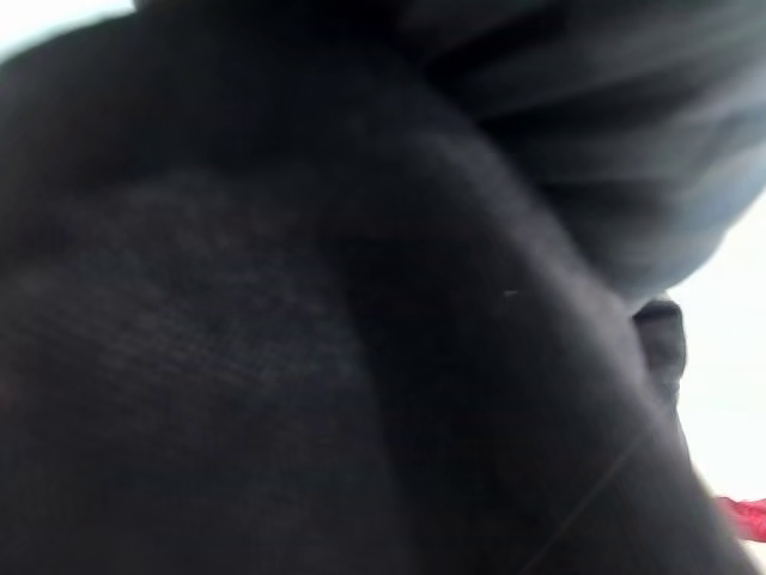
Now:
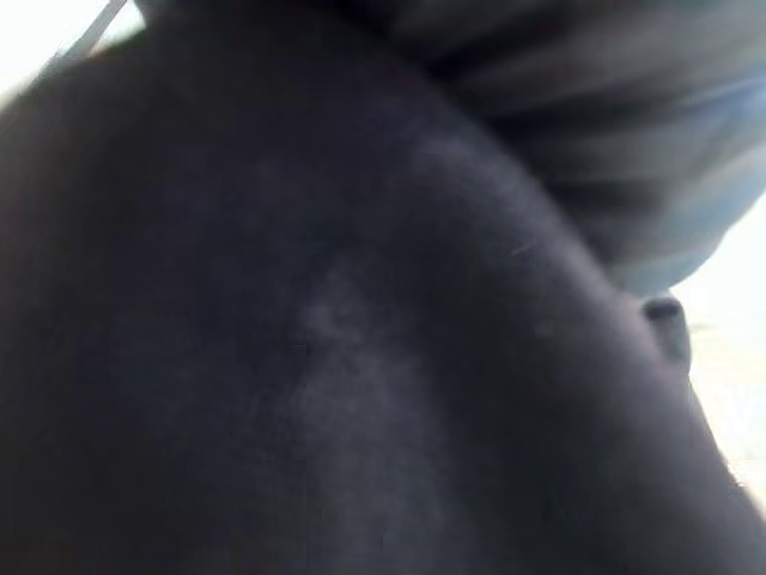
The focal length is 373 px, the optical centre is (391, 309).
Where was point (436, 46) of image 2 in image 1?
on the gripper
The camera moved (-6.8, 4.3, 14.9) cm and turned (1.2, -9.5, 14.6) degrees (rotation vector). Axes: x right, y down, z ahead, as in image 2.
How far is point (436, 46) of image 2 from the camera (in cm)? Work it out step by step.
Match in image 1: it moves with the camera, so can't triangulate
Estimated depth: about 6.0 cm
